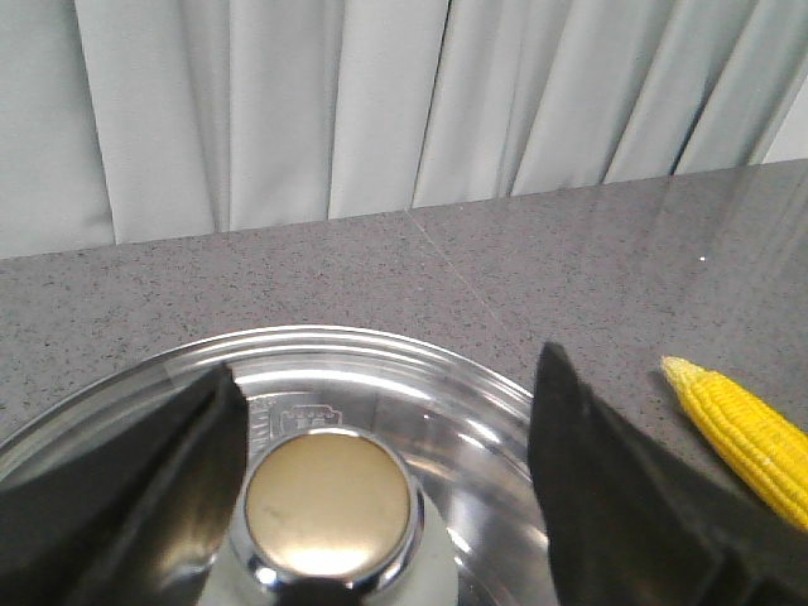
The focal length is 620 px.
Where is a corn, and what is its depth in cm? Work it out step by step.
Pixel: (748, 432)
Edge pixels: (722, 456), (770, 408)
Span in pixels = sqrt((770 - 722)^2 + (456 - 408)^2) = 68 px
Actual span ≈ 4.4 cm
Distance = focal length * actual span / span in pixels = 620 * 4.4 / 68 = 40.1 cm
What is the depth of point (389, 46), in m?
0.523
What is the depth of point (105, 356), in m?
0.426
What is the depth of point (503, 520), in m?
0.243
